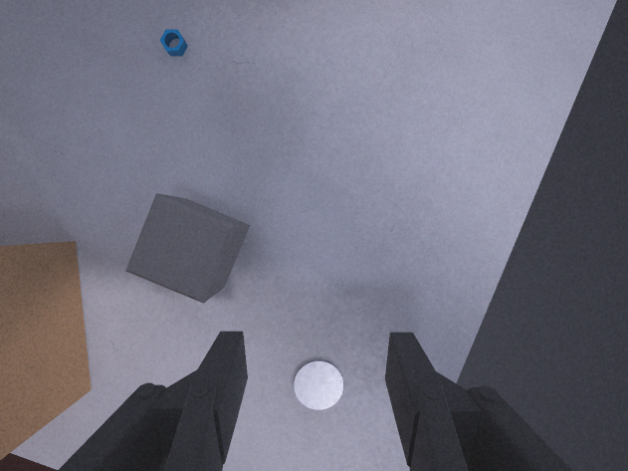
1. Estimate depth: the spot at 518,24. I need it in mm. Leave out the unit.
151
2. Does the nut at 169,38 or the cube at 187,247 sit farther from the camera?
nut
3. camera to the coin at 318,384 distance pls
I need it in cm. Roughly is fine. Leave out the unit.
16
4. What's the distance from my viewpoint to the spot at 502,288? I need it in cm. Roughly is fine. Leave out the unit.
106
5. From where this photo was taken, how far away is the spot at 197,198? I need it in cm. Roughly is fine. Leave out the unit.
15
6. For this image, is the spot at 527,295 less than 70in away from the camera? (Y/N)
Y
